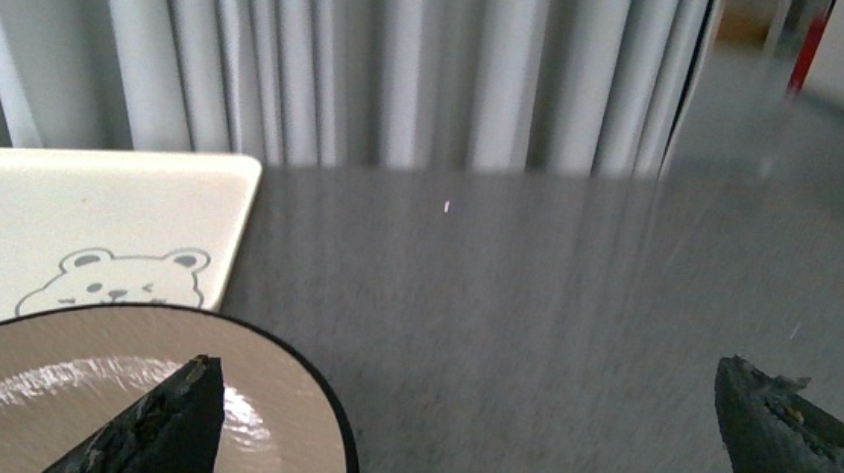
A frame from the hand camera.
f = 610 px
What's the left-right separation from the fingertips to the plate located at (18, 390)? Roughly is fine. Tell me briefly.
186 millimeters left, roughly.

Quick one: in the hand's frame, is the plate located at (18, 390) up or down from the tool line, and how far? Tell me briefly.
Shift 126 millimeters down.

